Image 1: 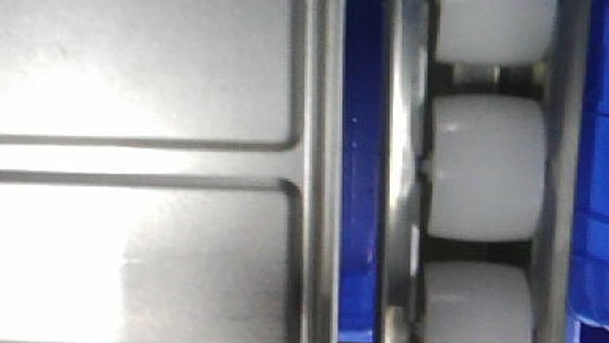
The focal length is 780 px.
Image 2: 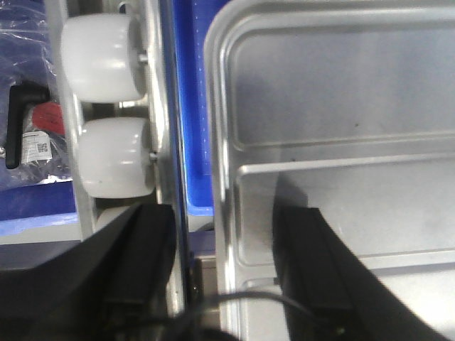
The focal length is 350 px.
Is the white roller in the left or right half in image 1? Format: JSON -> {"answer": "right"}
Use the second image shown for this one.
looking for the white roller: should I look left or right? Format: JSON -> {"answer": "left"}
